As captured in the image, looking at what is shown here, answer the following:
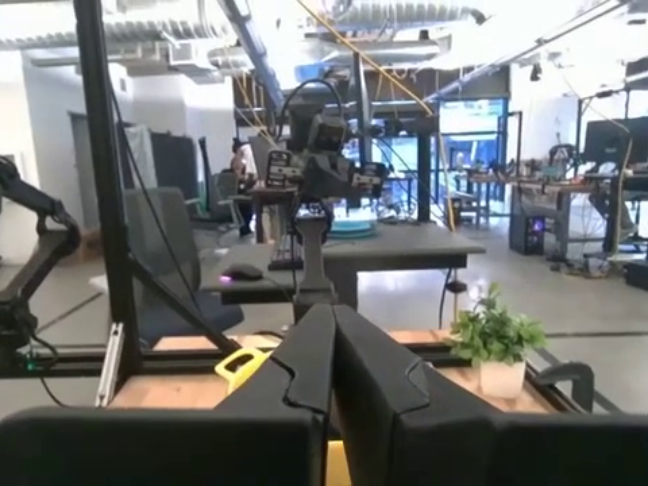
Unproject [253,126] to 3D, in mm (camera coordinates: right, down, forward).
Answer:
(-914, -1485, 5543)

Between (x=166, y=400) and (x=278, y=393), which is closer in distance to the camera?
(x=278, y=393)

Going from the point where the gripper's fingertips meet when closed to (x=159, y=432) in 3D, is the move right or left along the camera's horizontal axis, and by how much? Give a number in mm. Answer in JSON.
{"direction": "left", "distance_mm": 16}

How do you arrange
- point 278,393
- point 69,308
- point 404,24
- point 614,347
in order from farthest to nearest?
1. point 404,24
2. point 69,308
3. point 614,347
4. point 278,393

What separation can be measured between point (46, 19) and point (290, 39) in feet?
8.410

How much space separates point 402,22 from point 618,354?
3453 millimetres

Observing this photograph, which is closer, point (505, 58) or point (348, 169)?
point (348, 169)

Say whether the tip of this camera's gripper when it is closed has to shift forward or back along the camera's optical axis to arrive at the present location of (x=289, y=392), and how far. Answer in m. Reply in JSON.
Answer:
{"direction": "back", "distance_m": 0.047}

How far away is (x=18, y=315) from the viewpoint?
79.7cm

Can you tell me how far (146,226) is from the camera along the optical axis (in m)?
2.126

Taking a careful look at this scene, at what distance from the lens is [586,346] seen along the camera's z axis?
9.132 feet

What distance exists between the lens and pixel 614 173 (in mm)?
3858

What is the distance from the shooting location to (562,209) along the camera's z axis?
15.091 feet

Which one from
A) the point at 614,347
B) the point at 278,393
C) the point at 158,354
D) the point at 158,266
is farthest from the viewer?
the point at 614,347

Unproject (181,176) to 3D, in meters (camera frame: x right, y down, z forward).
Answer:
(-1.840, -0.857, 5.529)

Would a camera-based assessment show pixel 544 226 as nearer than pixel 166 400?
No

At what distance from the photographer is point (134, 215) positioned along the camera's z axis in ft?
6.813

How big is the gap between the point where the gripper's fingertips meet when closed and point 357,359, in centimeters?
3.2

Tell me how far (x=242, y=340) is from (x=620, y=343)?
274.3 centimetres

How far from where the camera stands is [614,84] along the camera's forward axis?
5136 mm

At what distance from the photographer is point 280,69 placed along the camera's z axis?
5.297 m

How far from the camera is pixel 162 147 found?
545.5 cm

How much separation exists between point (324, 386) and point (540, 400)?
2.519ft

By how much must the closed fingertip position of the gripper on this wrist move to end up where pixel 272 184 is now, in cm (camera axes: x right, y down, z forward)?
(-8.2, -10.6, 53.7)

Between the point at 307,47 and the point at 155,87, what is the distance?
6.524 ft

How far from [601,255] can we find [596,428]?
15.927 feet

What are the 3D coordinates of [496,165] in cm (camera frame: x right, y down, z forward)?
(205.7, -93.3, 540.8)
